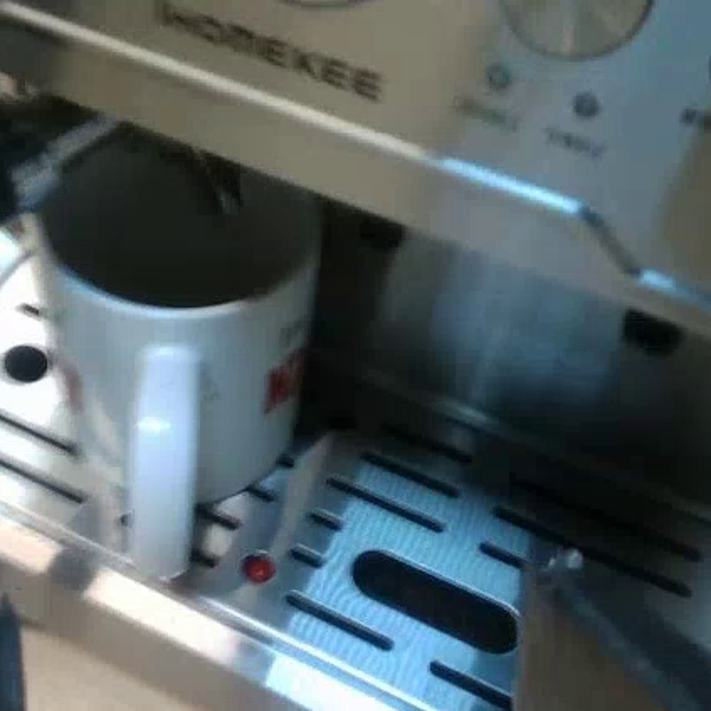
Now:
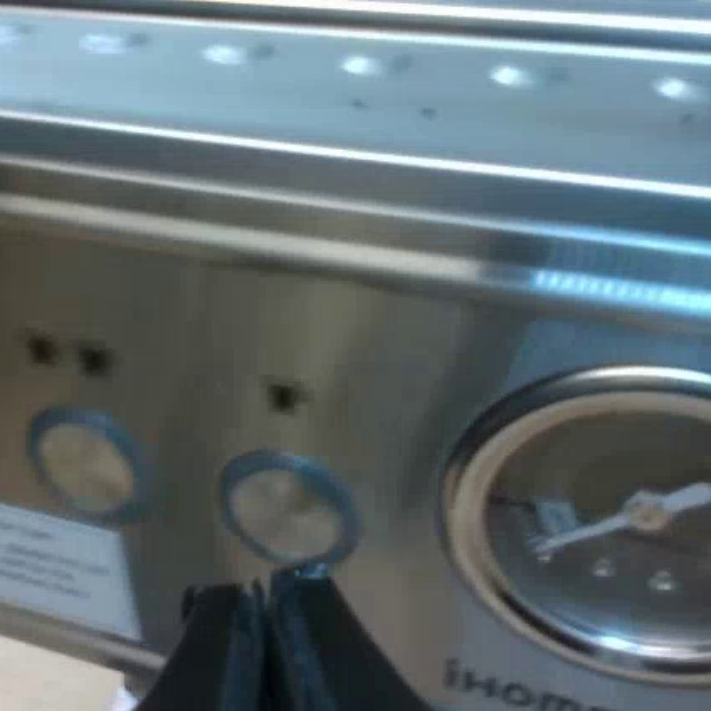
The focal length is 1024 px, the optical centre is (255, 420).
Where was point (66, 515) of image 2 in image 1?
out of view
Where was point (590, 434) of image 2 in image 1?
out of view
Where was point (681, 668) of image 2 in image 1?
out of view
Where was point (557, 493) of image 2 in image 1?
out of view
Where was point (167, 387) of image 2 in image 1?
out of view
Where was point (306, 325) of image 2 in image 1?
out of view
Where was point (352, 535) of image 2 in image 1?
out of view
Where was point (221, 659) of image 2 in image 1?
on the gripper
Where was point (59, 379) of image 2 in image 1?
out of view
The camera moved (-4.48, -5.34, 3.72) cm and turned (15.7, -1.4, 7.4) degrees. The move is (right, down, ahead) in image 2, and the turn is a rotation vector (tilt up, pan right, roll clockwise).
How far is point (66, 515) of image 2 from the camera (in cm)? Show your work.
Match in image 1: out of view, so can't triangulate
Depth ~ 15.8 cm
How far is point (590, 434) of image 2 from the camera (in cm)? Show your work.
Match in image 1: out of view, so can't triangulate
Depth ~ 11.5 cm
